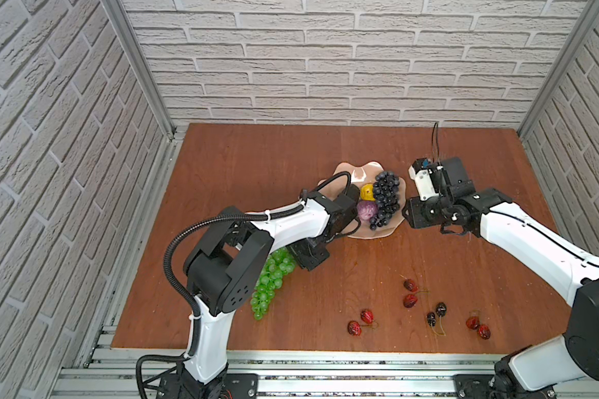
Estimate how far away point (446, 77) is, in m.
1.14
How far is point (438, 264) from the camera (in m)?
0.94
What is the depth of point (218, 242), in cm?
53.3
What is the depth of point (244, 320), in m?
0.85
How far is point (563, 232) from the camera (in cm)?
107.3
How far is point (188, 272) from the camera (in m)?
0.54
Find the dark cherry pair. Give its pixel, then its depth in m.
(441, 308), 0.849 m
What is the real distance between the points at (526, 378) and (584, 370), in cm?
17.8
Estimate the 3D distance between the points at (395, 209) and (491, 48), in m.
0.54
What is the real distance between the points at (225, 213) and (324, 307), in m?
0.44
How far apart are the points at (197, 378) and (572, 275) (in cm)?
59.8
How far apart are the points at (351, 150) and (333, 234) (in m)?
0.50
